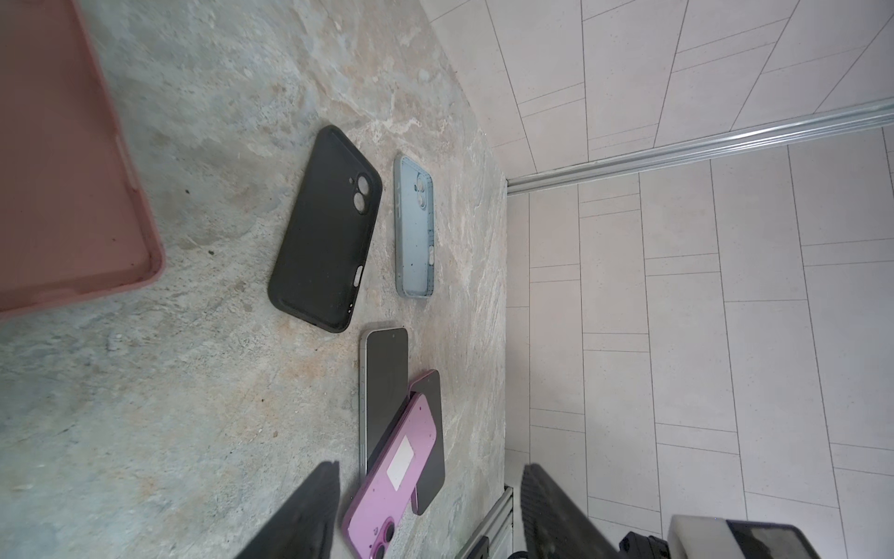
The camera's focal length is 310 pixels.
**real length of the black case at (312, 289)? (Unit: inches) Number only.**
6.1

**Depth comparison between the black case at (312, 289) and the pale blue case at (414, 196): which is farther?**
pale blue case

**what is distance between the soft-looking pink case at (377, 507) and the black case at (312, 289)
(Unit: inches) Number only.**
7.5

